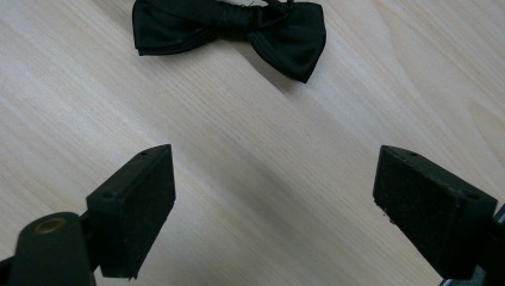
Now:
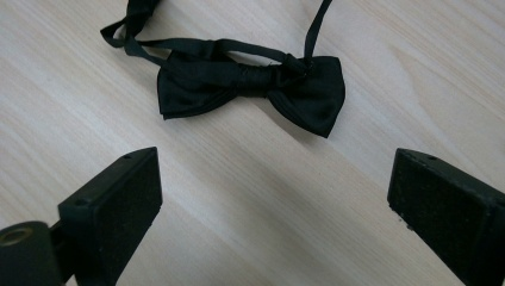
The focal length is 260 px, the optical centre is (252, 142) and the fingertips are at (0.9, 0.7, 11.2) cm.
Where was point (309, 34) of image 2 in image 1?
out of view
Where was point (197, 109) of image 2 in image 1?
[175, 46]
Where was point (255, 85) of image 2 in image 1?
[236, 25]
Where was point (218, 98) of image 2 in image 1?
[197, 37]
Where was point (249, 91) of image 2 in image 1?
[230, 33]
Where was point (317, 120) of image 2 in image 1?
[297, 64]
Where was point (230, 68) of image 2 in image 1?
[210, 5]
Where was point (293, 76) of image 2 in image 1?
[275, 17]
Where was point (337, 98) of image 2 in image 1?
[318, 42]
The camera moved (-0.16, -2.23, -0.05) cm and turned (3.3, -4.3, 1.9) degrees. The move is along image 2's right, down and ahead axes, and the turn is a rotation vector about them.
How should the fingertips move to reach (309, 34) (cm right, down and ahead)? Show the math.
Match in image 1: out of view, so can't triangulate
Estimated depth ~ 15.1 cm
Right of the camera = (x - centre x) * depth / focal length = (309 - 252) * 15.1 / 260 = 3.3 cm
Down from the camera = (y - centre y) * depth / focal length = (34 - 142) * 15.1 / 260 = -6.3 cm
From the fingertips = (right, down, depth) - fingertips = (3.3, -6.3, 15.1) - (0.9, 0.7, 11.2) = (2.4, -7.0, 3.9) cm
If I closed now, would that point be between the fingertips? no
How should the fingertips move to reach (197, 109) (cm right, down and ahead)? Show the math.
Match in image 1: (175, 46)
Lens distortion: small
Corrected for the turn = (175, 46) rotated by (-3.3, 4.3, -1.9) degrees = (194, 67)
Parallax in y = 67 - 109 = -42 px
Pixels from centre = 67 - 142 = -75 px
Depth = (focal length * move down - pixels from centre * move ahead) / parallax = (260 * (-2.23) - (-75) * (-0.05)) / (-42) = (-579.8 - 3.75) / (-42) = -583.55 / (-42) = 13.9 cm
Right of the camera = (x - centre x) * depth / focal length = (197 - 252) * 13.9 / 260 = -2.9 cm
Down from the camera = (y - centre y) * depth / focal length = (109 - 142) * 13.9 / 260 = -1.8 cm
From the fingertips = (right, down, depth) - fingertips = (-2.9, -1.8, 13.9) - (0.9, 0.7, 11.2) = (-3.8, -2.5, 2.7) cm
If I closed now, would that point be between the fingertips? no
